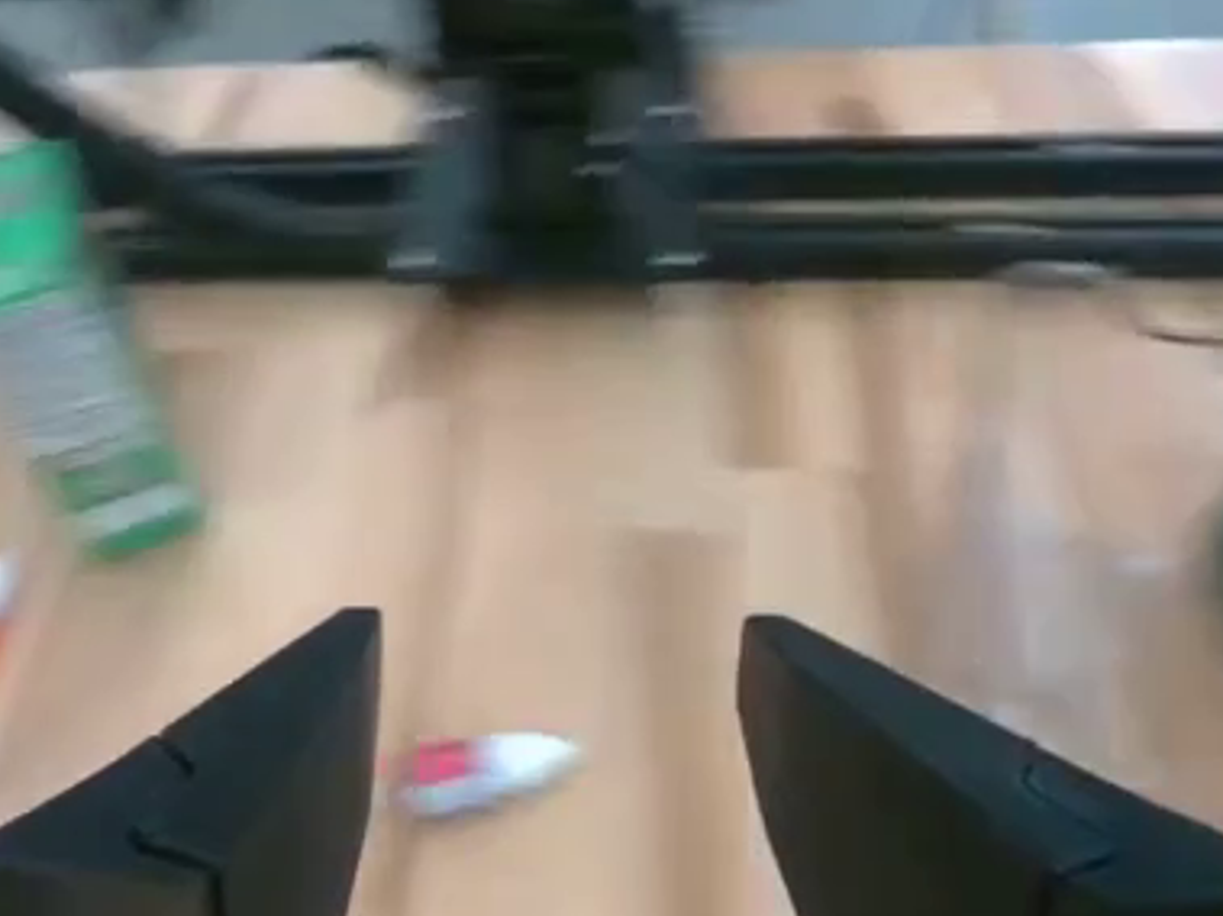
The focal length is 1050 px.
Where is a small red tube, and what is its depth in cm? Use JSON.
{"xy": [488, 772], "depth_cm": 29.4}
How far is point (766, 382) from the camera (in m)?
0.400
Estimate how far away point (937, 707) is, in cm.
8.0
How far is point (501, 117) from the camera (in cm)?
40.0
